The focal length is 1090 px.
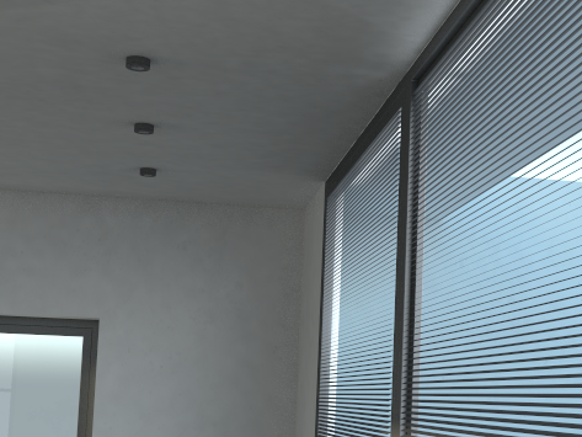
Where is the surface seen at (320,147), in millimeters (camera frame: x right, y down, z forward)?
(134, -316, 4894)

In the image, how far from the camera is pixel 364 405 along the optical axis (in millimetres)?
4186

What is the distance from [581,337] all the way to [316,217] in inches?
154

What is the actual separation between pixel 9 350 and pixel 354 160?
2.76m

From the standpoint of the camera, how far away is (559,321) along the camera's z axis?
2.15 metres

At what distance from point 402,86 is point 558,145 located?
1.58m

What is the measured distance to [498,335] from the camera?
2549mm

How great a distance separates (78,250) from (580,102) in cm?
467

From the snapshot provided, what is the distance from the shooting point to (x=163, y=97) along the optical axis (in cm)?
423

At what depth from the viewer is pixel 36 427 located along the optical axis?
21.0ft

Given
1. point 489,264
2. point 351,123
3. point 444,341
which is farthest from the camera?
point 351,123

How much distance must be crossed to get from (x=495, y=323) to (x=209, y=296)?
4.03 metres

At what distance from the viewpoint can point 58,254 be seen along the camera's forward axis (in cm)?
635

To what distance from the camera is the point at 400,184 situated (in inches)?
146

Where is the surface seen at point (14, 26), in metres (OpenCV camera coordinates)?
(-0.85, -0.59, 3.50)

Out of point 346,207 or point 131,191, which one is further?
point 131,191

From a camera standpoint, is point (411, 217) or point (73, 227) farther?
point (73, 227)

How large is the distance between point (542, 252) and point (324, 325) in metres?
3.21

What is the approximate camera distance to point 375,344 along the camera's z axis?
12.9 ft

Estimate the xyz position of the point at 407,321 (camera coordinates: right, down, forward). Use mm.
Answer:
(379, 335, 3513)

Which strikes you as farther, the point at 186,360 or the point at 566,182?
the point at 186,360

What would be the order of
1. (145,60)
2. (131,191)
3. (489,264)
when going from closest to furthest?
(489,264) < (145,60) < (131,191)

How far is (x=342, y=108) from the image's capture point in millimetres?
4240
